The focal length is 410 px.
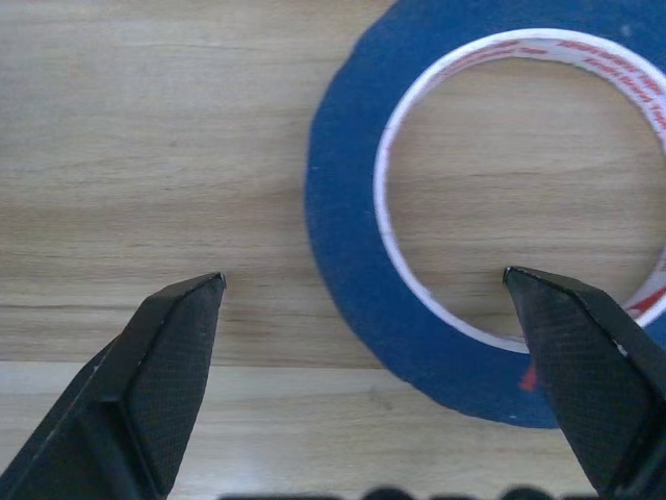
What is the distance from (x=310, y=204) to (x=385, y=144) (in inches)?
0.95

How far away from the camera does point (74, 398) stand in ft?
0.198

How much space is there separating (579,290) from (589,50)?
2.74 inches

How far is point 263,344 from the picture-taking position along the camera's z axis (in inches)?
4.47

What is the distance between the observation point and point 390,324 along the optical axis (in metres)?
0.103

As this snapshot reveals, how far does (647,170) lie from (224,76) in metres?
0.121

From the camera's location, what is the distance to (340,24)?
115 millimetres

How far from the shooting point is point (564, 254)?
113 millimetres

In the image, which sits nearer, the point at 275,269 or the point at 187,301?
the point at 187,301

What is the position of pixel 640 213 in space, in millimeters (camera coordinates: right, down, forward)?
(87, -11, 113)

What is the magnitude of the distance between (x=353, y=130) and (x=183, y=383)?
0.070 m

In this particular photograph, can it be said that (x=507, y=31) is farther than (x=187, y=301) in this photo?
Yes

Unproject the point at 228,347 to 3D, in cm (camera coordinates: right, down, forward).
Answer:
(-2.7, 2.7, 11.4)

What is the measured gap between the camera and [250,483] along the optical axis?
114 millimetres

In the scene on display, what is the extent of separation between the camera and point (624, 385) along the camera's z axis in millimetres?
64

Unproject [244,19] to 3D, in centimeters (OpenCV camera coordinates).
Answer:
(-2.4, -6.6, 11.5)

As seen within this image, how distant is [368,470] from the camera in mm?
113

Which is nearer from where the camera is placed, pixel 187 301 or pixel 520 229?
pixel 187 301

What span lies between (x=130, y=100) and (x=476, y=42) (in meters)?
0.095

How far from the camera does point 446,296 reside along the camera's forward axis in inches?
4.42

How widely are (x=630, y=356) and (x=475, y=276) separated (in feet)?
0.165
